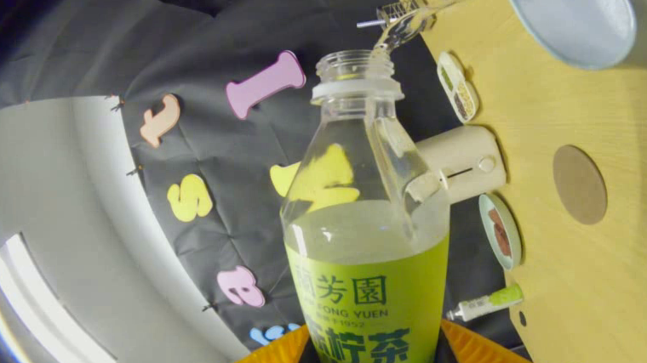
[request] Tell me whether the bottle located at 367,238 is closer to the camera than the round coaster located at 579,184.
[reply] yes
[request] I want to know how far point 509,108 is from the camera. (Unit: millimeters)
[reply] ~397 millimeters
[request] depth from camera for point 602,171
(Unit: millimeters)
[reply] ~187 millimeters
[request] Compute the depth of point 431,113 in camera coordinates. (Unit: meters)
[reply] ~0.700 meters
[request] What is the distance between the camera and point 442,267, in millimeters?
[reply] ~87 millimeters
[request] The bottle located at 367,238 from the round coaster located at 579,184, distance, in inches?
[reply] ~14.5 inches
